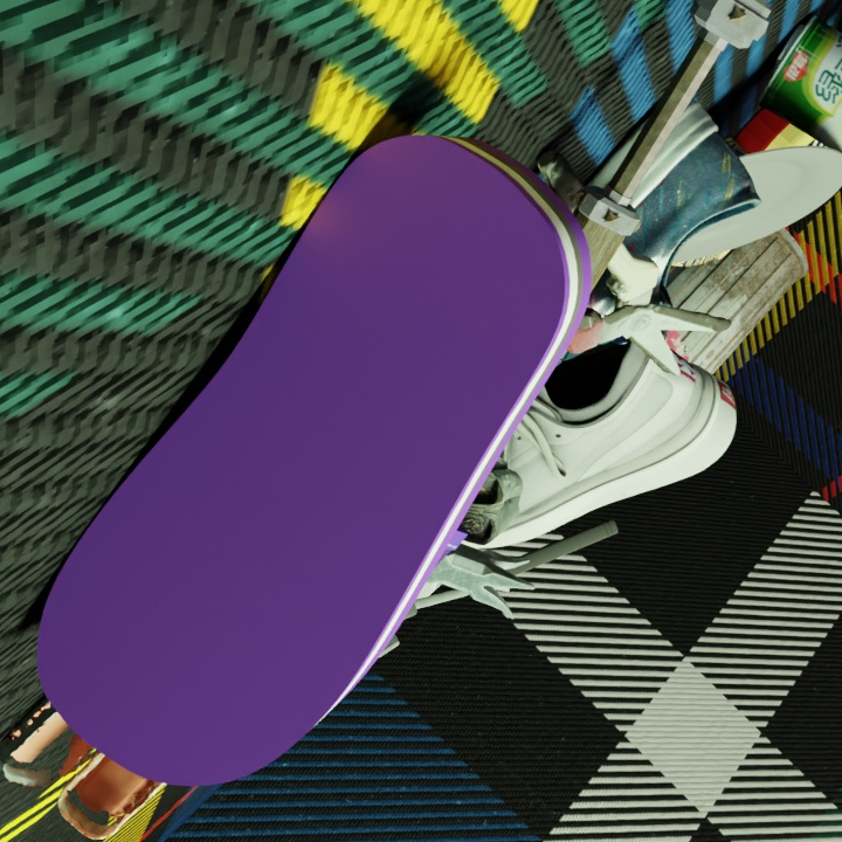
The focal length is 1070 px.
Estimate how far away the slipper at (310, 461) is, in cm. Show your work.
Opposite edges: (527, 170), (109, 760)
Physical size across the line of sight: about 26.0 cm
Apparent size = sqrt((527 - 109)^2 + (760 - 170)^2) = 723 px
Distance = focal length * physical size / apparent size = 1070 * 26.0 / 723 = 38.5 cm
